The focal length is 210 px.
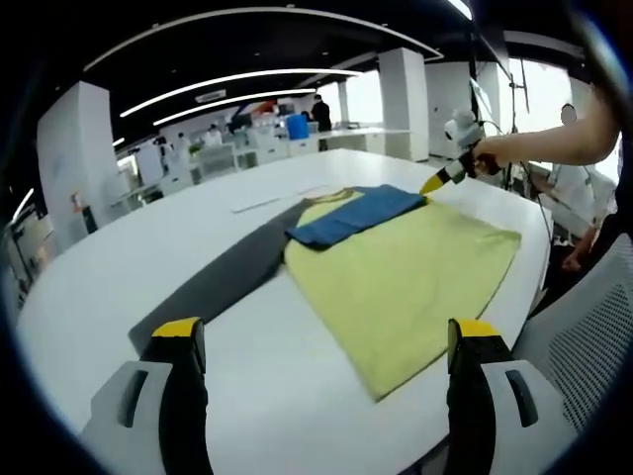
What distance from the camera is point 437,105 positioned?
3832 millimetres

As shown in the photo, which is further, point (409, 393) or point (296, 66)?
point (296, 66)

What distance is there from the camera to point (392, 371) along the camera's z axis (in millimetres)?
148

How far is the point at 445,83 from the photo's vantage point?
11.022ft

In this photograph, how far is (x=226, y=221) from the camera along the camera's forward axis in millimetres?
462

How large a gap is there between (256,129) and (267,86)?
16.101 ft

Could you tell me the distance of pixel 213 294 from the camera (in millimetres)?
251

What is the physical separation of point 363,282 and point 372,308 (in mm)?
42

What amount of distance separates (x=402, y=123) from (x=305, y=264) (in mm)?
4534

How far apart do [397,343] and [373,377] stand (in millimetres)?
43

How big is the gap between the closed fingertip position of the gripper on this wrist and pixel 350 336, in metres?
0.087

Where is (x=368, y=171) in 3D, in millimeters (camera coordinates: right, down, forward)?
(152, -216, 714)

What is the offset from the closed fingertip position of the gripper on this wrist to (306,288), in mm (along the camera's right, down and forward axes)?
(-21, 18, 128)

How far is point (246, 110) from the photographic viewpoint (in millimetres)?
5378

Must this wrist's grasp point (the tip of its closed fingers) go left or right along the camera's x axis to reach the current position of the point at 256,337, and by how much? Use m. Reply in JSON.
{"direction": "left", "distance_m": 0.071}

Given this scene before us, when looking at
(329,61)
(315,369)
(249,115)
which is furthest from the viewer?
(249,115)

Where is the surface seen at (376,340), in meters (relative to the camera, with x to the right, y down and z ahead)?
(0.049, 0.104, 0.179)

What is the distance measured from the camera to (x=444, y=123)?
153.69 inches

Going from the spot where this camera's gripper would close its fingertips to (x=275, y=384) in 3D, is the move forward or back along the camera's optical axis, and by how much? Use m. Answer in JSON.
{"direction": "forward", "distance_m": 0.024}

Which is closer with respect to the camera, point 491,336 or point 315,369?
point 491,336

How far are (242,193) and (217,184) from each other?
0.930 ft

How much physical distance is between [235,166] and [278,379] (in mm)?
2326

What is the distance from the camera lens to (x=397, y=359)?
15.7 centimetres

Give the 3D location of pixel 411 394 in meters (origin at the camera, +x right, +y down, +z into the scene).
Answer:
(0.073, 0.136, 0.126)

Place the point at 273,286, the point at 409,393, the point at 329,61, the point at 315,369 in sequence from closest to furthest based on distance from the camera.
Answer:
the point at 409,393 → the point at 315,369 → the point at 273,286 → the point at 329,61

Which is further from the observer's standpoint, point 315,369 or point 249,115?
point 249,115

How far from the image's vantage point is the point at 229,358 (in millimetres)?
171
